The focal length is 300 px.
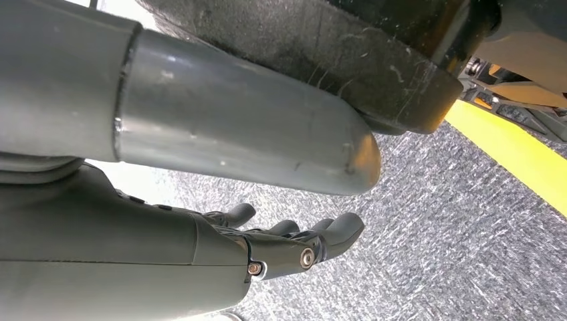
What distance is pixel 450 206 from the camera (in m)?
0.338

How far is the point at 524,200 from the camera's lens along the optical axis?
0.302 m

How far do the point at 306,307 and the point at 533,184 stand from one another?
12.69 inches

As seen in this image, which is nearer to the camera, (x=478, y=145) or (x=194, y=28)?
(x=194, y=28)

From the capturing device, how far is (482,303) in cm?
31.8

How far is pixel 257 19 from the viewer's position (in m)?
0.055

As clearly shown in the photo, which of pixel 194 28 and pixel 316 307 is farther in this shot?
pixel 316 307

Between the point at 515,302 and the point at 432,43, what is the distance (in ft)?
1.183

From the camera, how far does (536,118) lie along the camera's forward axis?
0.288m

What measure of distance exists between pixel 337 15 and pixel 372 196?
1.178 ft

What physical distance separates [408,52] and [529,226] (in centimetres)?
34.0

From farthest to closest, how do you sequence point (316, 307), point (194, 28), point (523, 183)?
point (316, 307) > point (523, 183) > point (194, 28)

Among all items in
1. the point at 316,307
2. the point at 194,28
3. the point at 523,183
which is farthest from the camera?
the point at 316,307

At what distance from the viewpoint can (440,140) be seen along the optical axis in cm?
34.6

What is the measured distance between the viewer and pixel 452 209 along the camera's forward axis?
337 mm

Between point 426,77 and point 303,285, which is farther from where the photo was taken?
point 303,285

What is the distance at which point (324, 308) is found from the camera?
1.383ft

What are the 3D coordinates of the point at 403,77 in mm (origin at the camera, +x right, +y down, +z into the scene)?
(24, -16, 60)

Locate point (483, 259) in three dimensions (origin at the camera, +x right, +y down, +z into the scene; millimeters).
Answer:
(215, 107, 319)

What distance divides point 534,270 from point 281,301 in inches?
12.72

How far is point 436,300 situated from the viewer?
34.3 cm

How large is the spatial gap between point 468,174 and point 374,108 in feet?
1.072

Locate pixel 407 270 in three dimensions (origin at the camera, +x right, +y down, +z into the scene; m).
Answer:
(0.150, 0.135, 0.362)
